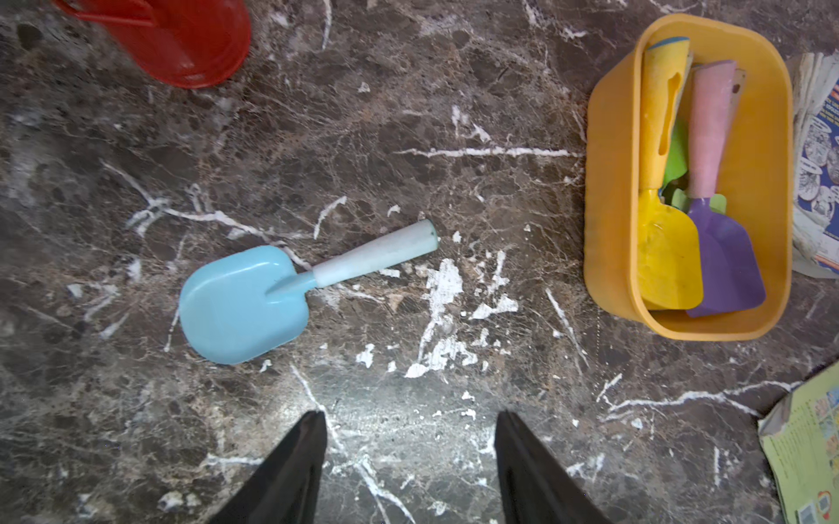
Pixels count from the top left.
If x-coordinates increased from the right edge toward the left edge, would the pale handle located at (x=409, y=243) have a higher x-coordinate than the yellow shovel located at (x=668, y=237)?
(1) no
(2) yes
2
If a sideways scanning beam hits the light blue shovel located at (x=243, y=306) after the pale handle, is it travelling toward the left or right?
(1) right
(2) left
2
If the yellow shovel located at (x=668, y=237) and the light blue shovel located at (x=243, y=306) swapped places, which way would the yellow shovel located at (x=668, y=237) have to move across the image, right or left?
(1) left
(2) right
1
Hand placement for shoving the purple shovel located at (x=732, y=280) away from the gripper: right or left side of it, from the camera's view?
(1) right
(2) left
2
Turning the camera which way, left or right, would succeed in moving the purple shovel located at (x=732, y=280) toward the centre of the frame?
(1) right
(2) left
1
